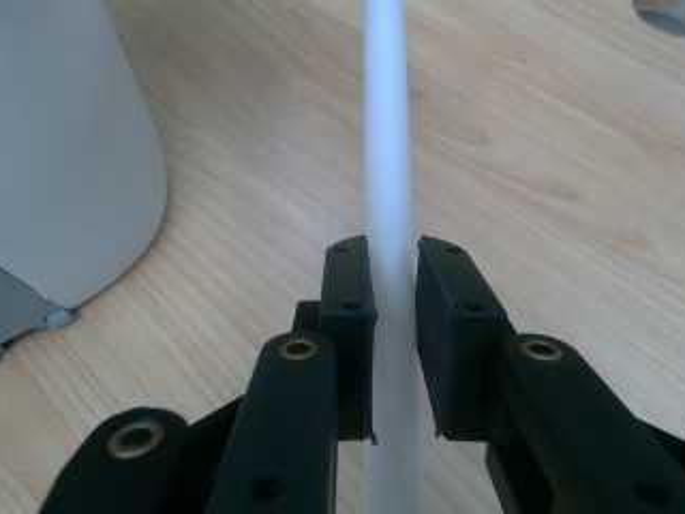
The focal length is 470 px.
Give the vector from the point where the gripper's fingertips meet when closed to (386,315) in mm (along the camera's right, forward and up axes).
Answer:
(0, -13, -6)

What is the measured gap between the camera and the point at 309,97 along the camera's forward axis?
0.239 meters

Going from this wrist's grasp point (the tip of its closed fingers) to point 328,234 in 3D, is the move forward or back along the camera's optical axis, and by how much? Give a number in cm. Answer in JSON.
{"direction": "forward", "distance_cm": 9.1}

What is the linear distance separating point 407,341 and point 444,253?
2.0 cm

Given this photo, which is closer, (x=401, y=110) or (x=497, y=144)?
(x=401, y=110)

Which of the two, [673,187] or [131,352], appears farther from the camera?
[673,187]

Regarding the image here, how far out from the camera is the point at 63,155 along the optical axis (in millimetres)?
133

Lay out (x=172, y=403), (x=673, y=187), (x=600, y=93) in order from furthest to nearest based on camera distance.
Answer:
(x=600, y=93), (x=673, y=187), (x=172, y=403)

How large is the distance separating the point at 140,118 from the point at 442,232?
13.0 centimetres

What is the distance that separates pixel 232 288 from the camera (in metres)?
0.190

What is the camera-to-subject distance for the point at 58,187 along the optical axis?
0.137 metres

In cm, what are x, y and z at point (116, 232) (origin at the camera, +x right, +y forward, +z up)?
(-8.3, 17.1, 0.9)

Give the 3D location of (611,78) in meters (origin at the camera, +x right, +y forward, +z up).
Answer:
(0.146, 0.249, 0.097)

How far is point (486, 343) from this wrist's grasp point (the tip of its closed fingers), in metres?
0.040

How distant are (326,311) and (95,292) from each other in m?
0.140

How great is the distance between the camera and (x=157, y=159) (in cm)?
19.3

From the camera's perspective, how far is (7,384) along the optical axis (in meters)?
0.171

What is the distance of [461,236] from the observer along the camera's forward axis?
20.3 cm

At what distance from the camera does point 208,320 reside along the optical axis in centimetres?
18.4

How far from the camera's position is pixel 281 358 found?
6.9 centimetres

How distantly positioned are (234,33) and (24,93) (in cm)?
17.3

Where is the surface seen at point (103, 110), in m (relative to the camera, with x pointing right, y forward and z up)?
(-0.074, 0.144, 0.046)

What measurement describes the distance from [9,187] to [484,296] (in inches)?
4.88

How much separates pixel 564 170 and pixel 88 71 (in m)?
0.199

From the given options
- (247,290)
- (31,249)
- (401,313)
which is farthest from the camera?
(247,290)

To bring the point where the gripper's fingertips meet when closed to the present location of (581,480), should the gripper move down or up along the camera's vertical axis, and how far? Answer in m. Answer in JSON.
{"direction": "down", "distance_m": 0.017}

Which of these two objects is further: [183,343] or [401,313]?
[183,343]
